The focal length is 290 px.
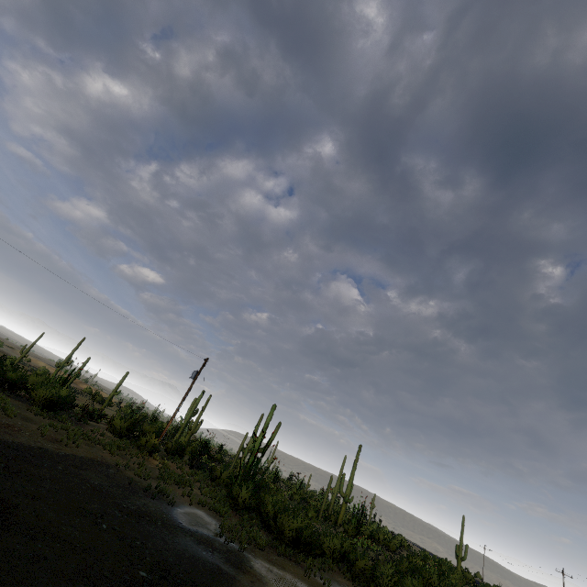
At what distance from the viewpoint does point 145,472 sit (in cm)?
1538

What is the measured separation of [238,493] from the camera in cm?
1973

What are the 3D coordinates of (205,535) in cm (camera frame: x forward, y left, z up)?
(1125, 336, -926)

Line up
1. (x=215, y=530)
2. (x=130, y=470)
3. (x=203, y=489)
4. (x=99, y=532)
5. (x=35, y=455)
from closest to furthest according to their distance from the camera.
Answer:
(x=99, y=532)
(x=35, y=455)
(x=215, y=530)
(x=130, y=470)
(x=203, y=489)

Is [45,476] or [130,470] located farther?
[130,470]

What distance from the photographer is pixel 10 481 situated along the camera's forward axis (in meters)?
7.44

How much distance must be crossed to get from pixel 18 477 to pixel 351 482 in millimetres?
37389

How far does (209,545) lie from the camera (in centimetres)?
1034

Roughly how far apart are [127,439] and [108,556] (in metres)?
18.4

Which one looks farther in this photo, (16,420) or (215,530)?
(16,420)

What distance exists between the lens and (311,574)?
13219mm

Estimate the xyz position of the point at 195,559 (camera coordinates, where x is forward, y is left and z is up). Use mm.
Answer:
(8570, 2852, -7780)

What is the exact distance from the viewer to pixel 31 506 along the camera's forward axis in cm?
682

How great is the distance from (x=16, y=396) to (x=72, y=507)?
636 inches

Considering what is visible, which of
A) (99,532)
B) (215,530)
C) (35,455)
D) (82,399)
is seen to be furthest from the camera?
(82,399)

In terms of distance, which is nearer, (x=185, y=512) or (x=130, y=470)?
(x=185, y=512)

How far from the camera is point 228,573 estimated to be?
881 cm

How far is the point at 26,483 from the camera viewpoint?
7.83 metres

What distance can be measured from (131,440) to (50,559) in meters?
19.3

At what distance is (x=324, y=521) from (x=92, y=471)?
110 ft

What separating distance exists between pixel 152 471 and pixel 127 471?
3.14m

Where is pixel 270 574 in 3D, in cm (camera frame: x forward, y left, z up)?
(1064, 85, -1019)

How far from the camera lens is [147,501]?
1173cm
